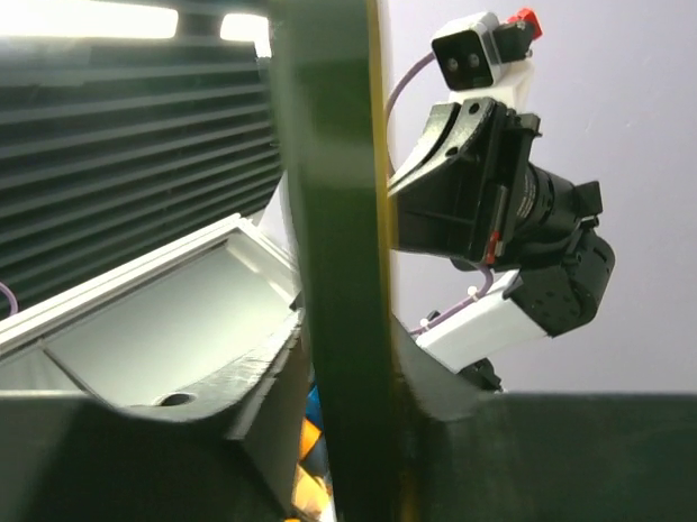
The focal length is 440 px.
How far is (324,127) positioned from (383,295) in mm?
29

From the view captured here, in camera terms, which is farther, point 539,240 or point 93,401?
point 539,240

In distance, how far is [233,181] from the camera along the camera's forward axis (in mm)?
3026

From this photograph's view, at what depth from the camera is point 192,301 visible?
3.009 meters

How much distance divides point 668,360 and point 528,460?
869 mm

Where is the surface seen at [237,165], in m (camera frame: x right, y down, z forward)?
(-0.734, -0.635, 2.949)

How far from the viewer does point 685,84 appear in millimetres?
571

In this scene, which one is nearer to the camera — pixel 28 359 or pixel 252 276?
pixel 28 359

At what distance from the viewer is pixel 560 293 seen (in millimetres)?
342

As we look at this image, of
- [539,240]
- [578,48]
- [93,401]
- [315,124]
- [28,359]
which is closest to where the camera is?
[93,401]

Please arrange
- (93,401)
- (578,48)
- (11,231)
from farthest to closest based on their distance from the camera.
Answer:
1. (11,231)
2. (578,48)
3. (93,401)

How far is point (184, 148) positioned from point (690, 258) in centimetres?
236.6

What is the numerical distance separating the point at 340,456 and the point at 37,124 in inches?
83.06

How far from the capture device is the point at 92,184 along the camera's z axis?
6.819 ft

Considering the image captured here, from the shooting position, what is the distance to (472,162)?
0.889ft

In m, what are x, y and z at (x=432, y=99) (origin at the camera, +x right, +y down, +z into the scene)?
(0.139, -0.268, 0.725)

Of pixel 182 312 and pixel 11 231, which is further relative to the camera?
pixel 182 312

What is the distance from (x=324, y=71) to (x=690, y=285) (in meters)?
0.797

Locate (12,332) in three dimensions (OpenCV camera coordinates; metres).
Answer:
(-0.466, 0.100, 0.619)

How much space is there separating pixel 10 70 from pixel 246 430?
6.547 feet

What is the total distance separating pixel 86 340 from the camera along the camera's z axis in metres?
2.636

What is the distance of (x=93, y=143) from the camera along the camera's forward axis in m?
1.960

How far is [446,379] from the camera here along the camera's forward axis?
8.4cm
